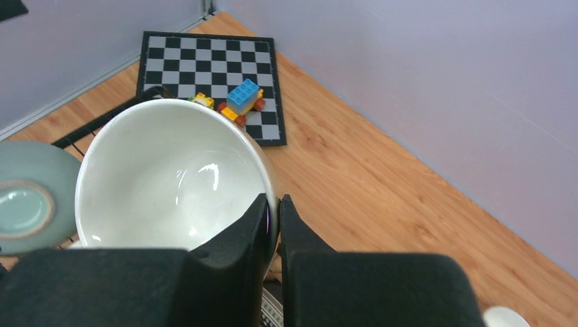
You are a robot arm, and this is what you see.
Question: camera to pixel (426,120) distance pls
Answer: 62.6 cm

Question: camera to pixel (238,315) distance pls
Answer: 6.2 cm

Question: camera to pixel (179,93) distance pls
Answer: 64.3 cm

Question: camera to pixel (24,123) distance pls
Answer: 58.1 cm

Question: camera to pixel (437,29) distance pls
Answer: 49.3 cm

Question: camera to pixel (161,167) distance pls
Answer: 17.8 cm

